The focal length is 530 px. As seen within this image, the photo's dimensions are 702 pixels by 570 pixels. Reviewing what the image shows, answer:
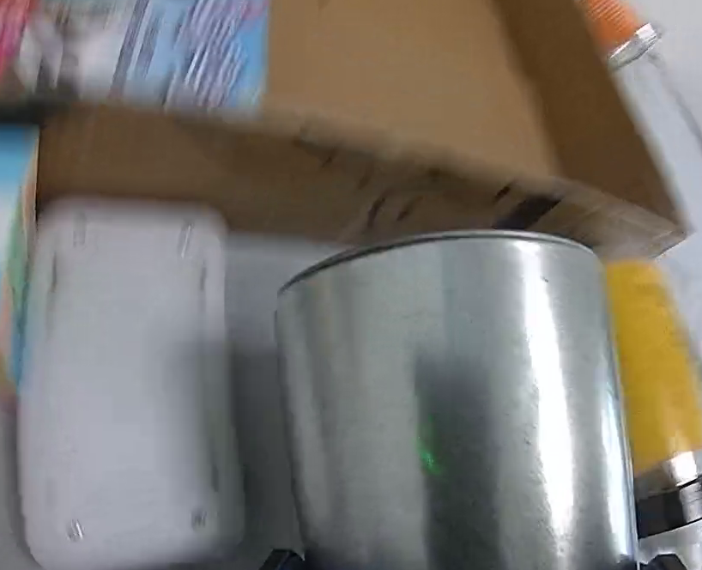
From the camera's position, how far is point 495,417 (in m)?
0.081

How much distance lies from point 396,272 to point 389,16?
261 millimetres

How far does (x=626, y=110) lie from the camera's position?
0.912ft

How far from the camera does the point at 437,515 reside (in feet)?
0.258

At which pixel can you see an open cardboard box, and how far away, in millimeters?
[383,103], 258 millimeters

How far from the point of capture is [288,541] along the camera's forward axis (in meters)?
0.149

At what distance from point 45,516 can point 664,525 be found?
0.665 ft

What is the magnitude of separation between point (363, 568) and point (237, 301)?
4.26 inches

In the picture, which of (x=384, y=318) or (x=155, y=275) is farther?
(x=155, y=275)

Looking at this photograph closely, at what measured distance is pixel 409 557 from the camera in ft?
0.258

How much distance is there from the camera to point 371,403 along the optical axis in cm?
8.8

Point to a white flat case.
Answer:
[125, 385]

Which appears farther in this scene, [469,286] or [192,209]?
[192,209]

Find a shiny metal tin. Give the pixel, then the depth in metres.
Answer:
(469,506), 0.078 metres

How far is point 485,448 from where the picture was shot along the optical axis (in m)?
0.080

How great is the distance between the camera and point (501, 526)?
0.076m

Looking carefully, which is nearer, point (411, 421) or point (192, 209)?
point (411, 421)

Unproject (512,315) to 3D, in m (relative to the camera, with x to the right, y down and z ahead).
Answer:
(0.027, 0.005, 0.085)

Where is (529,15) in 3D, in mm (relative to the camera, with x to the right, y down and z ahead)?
(121, -214, 355)

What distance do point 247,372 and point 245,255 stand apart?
41 mm
